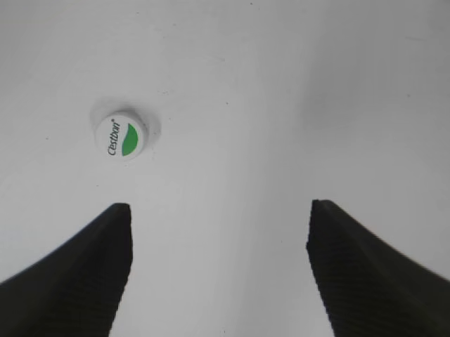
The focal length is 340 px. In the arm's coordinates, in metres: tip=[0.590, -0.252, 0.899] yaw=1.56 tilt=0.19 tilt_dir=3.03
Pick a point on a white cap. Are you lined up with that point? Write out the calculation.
White cap: at (121, 133)
Going straight down, the gripper lands at: (216, 152)
Gap right in the image ≈ -0.059 m
Gap up in the image ≈ 0.015 m
Image right, in the arm's axes = (cos(yaw), sin(yaw)) = (cos(1.56), sin(1.56)) = (0.011, 1.000)
Image up, in the arm's axes = (-sin(yaw), cos(yaw)) = (-1.000, 0.011)
Move = gap right × image right + gap up × image up = -0.059 × (0.011, 1.000) + 0.015 × (-1.000, 0.011) = (-0.016, -0.059) m
Target = tip + move = (0.590, -0.252) + (-0.016, -0.059) = (0.574, -0.311) m
Length of the move = √((-0.016)² + (-0.059)²) = 0.061 m
Lined up (within 0.02 m)? 0.061 ≥ 0.02, so no
